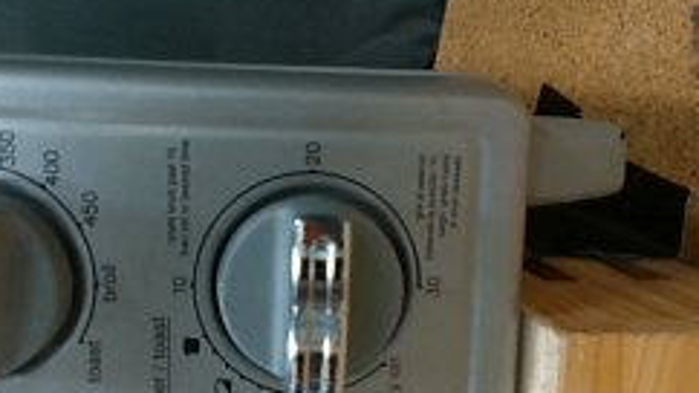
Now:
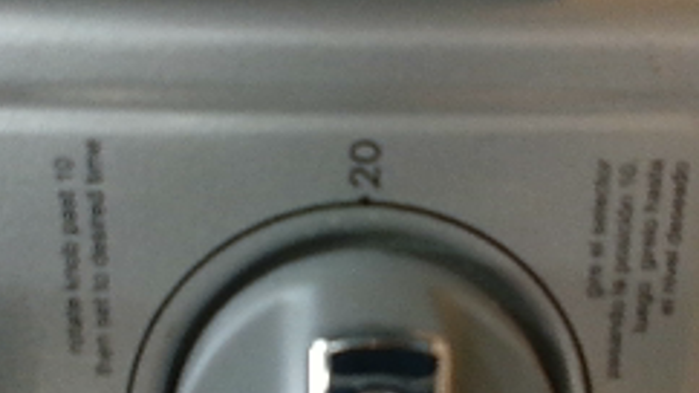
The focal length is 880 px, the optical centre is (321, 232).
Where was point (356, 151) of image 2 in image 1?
[308, 147]
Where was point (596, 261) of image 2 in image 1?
[420, 202]
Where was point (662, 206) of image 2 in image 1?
[450, 176]
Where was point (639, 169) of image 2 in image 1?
[438, 158]
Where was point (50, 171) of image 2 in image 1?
[165, 155]
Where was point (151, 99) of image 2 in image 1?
[214, 121]
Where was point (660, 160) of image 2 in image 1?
[447, 155]
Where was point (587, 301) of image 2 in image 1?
[416, 221]
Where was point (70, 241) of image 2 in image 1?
[172, 188]
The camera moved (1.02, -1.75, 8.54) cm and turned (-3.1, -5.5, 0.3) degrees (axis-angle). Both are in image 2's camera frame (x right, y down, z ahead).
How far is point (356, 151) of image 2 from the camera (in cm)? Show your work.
Same point in image 1: (308, 147)
Lens distortion: small
With the camera's turn undone = (308, 147) rotated by (3.1, 5.5, -0.3) degrees = (392, 98)
Disparity in y = 98 - 151 = -53 px
Pixels from centre = 98 - 232 = -134 px
Depth = (focal length * move down - pixels from centre * move ahead) / disparity = (880 * (-1.75) - (-134) * 8.54) / (-53) = (-1540 - (-1144.36)) / (-53) = -395.64 / (-53) = 7.5 cm
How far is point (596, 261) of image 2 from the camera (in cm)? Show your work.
Same point in image 1: (420, 202)
Lens distortion: small
With the camera's turn undone = (420, 202) rotated by (3.1, 5.5, -0.3) degrees = (507, 153)
Disparity in y = 153 - 261 = -108 px
Pixels from centre = 153 - 232 = -79 px
Depth = (focal length * move down - pixels from centre * move ahead) / disparity = (880 * (-1.75) - (-79) * 8.54) / (-108) = (-1540 - (-674.66)) / (-108) = -865.34 / (-108) = 8.0 cm
